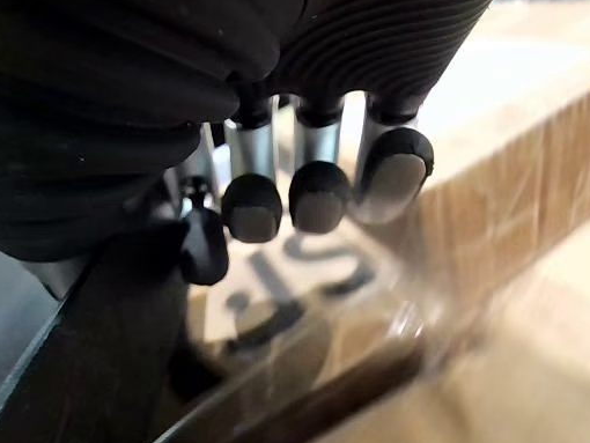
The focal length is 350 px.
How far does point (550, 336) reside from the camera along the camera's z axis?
108 millimetres

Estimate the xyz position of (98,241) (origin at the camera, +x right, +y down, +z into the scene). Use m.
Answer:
(-0.045, 0.004, 0.077)

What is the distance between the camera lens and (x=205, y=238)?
10.0 cm

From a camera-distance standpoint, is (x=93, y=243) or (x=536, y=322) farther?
(x=536, y=322)

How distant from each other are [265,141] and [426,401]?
8.7cm

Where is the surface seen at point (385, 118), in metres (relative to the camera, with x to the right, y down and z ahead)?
(0.024, -0.028, 0.099)

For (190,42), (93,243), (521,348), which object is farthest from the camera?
(521,348)

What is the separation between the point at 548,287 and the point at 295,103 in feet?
0.34

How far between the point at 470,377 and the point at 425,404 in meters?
0.01

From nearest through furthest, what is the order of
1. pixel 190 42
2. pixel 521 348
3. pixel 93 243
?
pixel 190 42
pixel 93 243
pixel 521 348

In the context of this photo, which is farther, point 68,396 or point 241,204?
point 241,204

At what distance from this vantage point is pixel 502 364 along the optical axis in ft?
0.34

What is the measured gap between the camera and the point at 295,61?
0.08 metres

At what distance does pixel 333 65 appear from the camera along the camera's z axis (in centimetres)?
7.9

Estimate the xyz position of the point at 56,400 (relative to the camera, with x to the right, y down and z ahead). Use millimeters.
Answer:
(-42, 32, 57)

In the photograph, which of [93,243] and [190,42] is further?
[93,243]

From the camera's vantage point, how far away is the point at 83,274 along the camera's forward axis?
73 millimetres

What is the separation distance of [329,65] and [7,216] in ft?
0.23

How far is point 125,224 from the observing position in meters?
0.08

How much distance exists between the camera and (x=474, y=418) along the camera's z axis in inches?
3.71

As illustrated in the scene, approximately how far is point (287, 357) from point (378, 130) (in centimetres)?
7.7

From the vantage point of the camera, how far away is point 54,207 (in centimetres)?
5.9

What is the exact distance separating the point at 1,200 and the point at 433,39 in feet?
0.28
